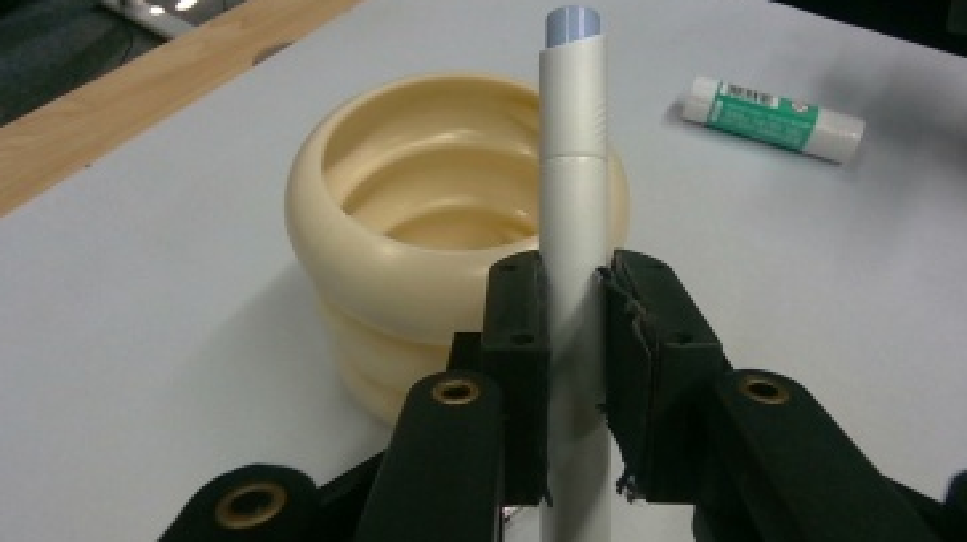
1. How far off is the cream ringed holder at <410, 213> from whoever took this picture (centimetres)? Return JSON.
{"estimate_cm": 23}
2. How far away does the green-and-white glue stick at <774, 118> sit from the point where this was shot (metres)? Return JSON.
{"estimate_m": 0.32}
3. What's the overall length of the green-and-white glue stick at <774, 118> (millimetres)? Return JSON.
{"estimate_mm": 99}
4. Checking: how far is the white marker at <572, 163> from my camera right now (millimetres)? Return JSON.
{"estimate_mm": 92}
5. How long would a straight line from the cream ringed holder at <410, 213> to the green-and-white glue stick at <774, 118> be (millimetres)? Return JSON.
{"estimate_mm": 215}
